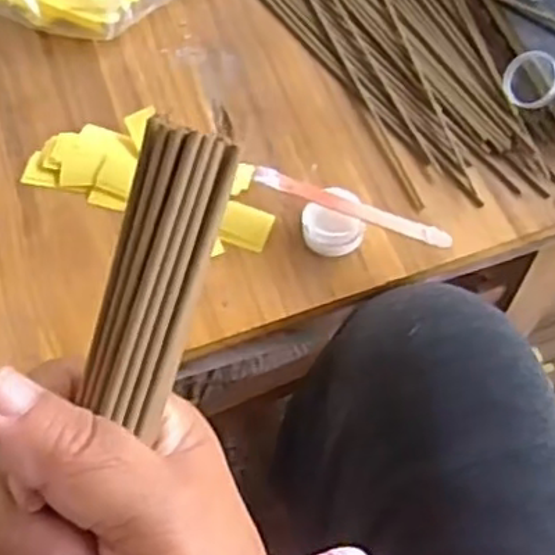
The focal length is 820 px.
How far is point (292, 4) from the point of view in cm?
57.5

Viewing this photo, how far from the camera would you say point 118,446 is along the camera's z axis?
0.205 meters

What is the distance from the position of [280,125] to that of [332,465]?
0.722 feet

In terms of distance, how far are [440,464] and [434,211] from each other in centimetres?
16.5

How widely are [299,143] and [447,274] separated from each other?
0.127m

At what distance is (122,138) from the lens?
523 mm

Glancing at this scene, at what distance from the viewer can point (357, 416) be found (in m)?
0.441

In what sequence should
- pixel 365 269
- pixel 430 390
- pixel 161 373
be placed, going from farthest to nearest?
1. pixel 365 269
2. pixel 430 390
3. pixel 161 373

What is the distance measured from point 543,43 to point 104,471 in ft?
1.470

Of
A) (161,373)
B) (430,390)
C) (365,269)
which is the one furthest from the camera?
(365,269)

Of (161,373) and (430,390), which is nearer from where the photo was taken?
(161,373)

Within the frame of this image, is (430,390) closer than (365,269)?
Yes

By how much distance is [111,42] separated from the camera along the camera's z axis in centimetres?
56.3

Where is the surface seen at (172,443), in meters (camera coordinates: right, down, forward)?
(-0.028, 0.045, 0.230)

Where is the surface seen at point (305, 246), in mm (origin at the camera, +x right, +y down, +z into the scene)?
(18, -20, 493)

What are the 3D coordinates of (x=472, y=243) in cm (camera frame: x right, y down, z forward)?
(12.1, -2.2, 49.7)

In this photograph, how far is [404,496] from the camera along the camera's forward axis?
1.354ft

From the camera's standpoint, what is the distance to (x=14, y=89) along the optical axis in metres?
0.545

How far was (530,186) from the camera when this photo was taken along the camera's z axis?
20.10 inches

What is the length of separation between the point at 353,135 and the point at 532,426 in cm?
21.8

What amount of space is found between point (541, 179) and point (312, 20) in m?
0.196

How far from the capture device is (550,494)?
41.4 centimetres
